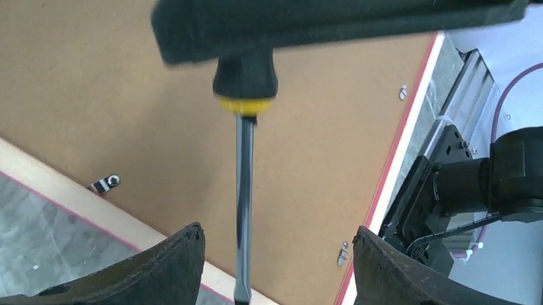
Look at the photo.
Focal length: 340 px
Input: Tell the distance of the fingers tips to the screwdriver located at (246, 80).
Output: About 0.071 m
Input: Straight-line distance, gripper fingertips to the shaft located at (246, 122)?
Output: About 0.057 m
